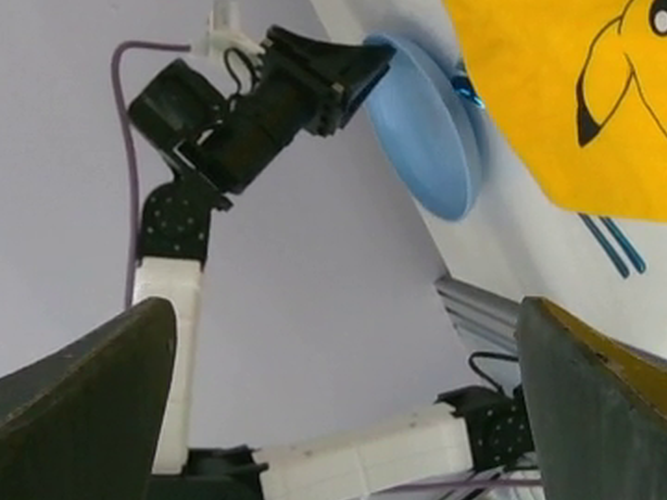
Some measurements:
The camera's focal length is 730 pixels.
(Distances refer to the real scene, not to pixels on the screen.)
Measure how far the spot at x=412, y=252 and the spot at x=662, y=113 are from each other. -> About 24 inches.
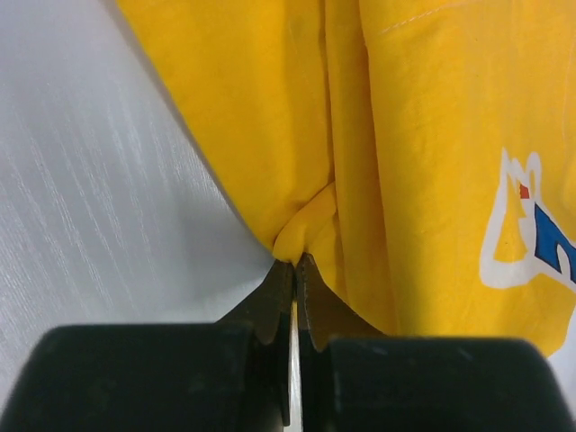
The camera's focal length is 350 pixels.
Measure how far the spot at x=218, y=62 and the spot at x=328, y=133 are from each other. -> About 2 inches.
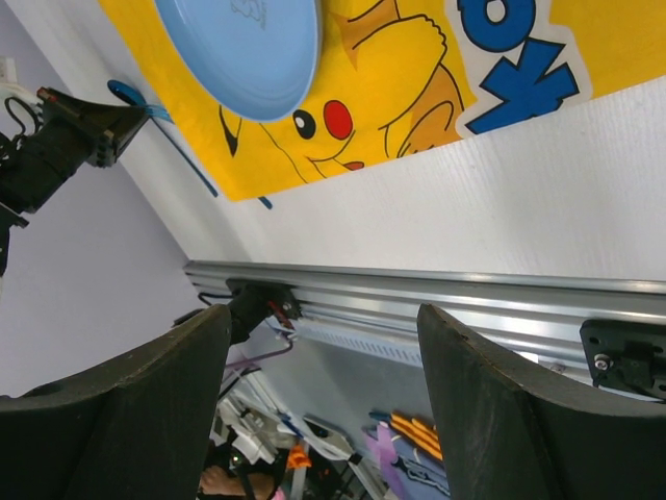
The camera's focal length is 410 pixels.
Measure how far the spot at x=10, y=359 and the spot at x=377, y=91 are from each other. -> About 32 inches.
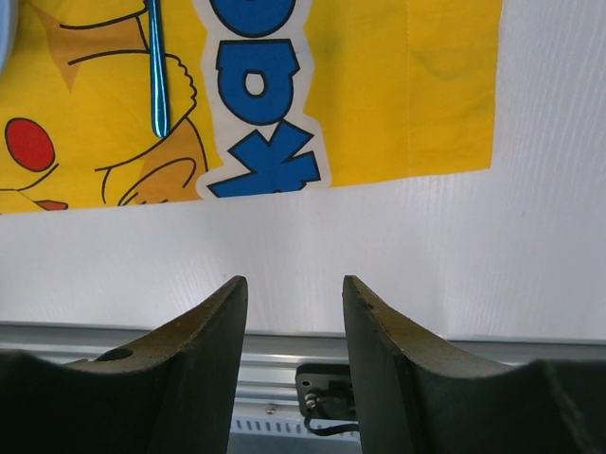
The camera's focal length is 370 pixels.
Measure how far the spot at x=311, y=217 and the spot at x=70, y=112 are from each other. -> About 6 inches.
